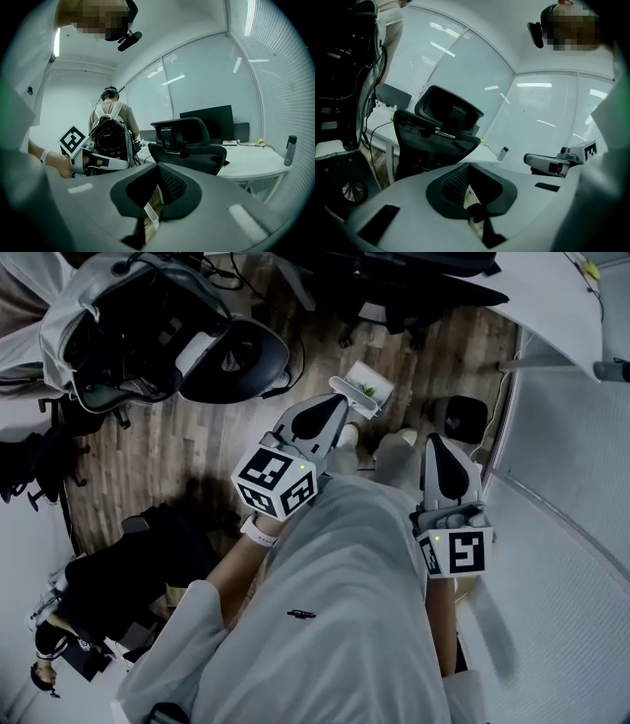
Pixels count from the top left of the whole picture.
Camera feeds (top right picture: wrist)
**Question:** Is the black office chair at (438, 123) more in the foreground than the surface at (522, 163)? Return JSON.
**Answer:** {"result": true}

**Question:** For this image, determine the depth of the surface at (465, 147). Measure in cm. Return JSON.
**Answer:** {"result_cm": 43.4}

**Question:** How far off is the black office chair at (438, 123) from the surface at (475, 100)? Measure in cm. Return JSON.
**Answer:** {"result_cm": 93.8}

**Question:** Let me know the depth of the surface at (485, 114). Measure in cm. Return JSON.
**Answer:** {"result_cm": 130.0}

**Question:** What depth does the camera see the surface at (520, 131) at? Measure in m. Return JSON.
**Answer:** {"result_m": 0.942}

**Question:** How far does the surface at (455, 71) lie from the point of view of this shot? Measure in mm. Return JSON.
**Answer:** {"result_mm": 849}

